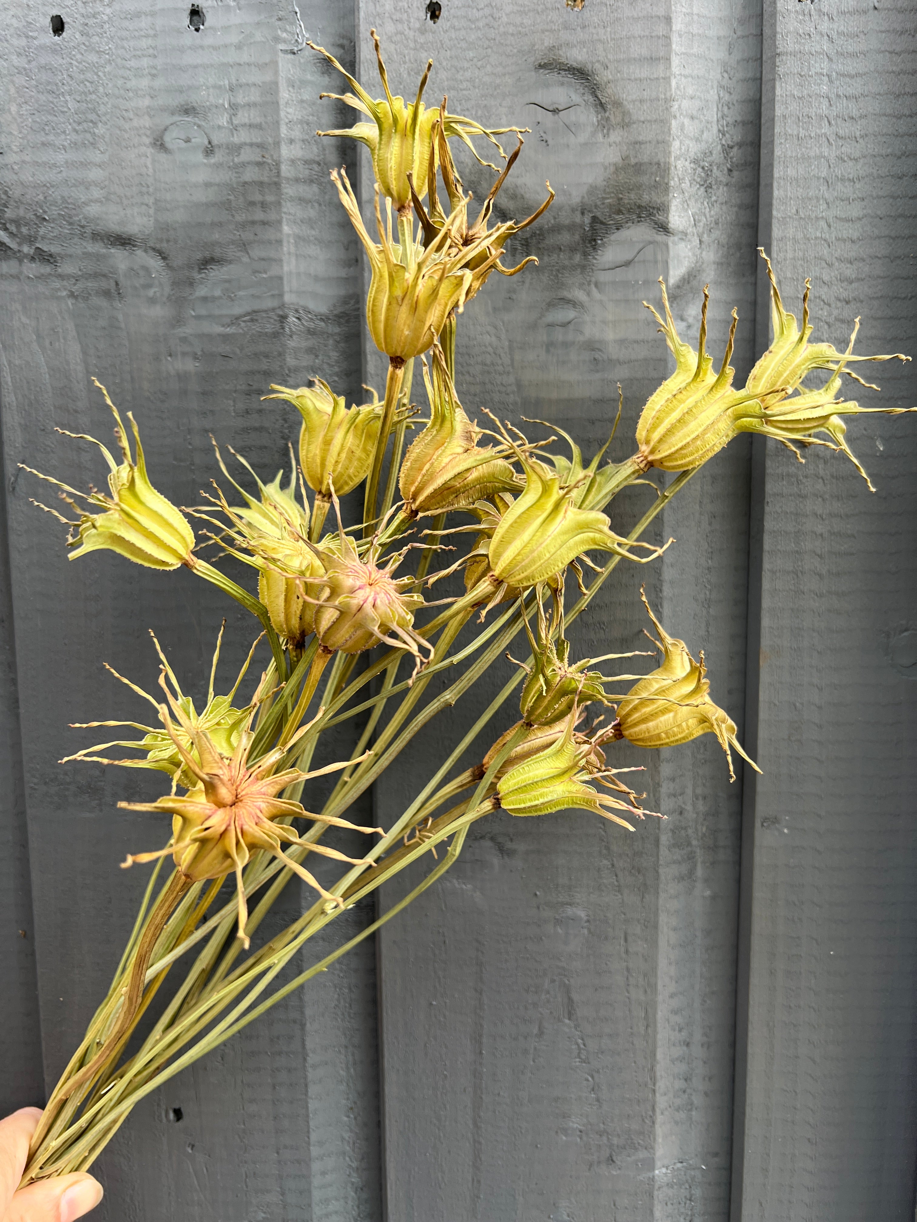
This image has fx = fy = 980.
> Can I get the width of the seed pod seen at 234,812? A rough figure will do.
0.06 m
